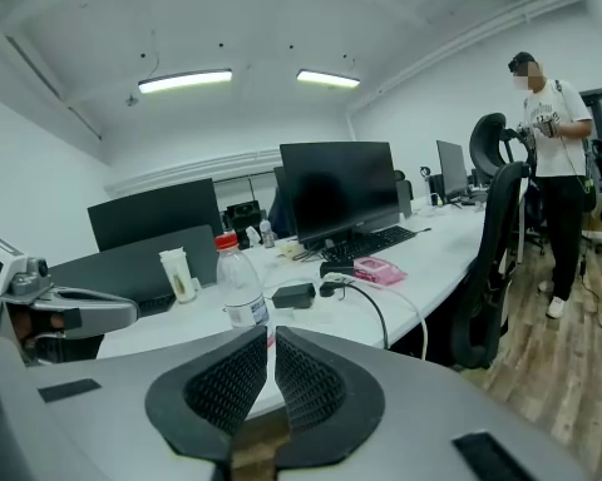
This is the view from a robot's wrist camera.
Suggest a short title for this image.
Gripper view of an office workspace

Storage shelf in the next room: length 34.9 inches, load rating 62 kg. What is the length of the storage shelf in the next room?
The storage shelf is 34.9 inches long.

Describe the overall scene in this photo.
A gripper is in the foreground, facing a white office desk with monitors, a keyboard, cables and a plastic bottle. A person in a white top and dark trousers stands on the right near black office chairs, on a wood-look floor. Two bright ceiling lights illuminate the white room.

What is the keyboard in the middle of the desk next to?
It is just in front of a large black monitor.

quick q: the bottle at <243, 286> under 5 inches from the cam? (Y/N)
N.

